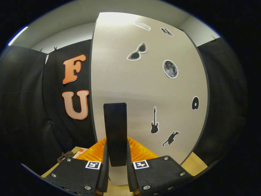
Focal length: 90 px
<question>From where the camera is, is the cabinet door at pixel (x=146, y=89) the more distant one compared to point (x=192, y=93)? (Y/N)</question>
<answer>N</answer>
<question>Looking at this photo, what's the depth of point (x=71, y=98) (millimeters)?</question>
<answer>720 mm from the camera.</answer>
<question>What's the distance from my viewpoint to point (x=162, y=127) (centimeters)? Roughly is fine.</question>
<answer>18 cm, roughly.</answer>
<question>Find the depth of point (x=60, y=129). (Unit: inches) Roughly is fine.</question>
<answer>Estimated at 27 in.</answer>
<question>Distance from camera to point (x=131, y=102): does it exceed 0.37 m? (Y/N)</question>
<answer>N</answer>
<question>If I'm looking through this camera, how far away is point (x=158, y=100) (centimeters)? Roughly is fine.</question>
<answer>Depth: 18 cm.</answer>
